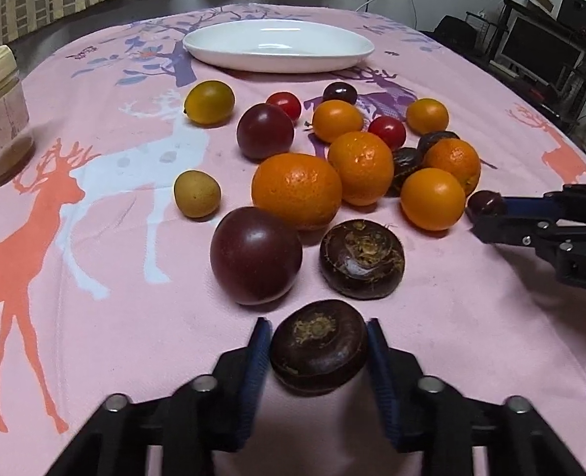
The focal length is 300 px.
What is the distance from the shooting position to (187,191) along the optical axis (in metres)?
0.153

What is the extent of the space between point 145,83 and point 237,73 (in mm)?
111

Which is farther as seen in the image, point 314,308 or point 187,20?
point 187,20

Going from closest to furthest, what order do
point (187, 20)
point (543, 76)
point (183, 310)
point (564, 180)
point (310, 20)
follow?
point (183, 310)
point (564, 180)
point (187, 20)
point (310, 20)
point (543, 76)

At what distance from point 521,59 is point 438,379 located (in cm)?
173.6

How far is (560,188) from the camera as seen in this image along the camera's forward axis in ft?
0.756

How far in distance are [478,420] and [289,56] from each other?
12.23 inches

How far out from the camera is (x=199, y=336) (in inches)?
4.79

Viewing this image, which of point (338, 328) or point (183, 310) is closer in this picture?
point (338, 328)

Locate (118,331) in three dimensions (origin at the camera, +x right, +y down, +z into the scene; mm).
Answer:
(-82, 41, 118)

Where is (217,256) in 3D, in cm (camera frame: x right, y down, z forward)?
(-2.9, 0.7, 11.5)

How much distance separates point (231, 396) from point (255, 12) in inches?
28.26

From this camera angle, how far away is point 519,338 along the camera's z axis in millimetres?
123

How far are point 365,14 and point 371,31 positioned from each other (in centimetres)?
21.9

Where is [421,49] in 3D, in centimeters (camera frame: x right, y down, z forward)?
(24.3, -37.6, 47.1)

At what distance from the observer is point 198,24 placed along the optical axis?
462 mm

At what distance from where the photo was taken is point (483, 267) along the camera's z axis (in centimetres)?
15.3

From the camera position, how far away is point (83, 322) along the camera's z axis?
118 millimetres

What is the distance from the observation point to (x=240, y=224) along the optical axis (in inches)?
4.54

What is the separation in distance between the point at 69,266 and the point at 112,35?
615mm

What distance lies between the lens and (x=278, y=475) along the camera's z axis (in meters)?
0.086

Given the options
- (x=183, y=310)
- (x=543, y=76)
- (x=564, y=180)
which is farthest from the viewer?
(x=543, y=76)

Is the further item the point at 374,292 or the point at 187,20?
the point at 187,20
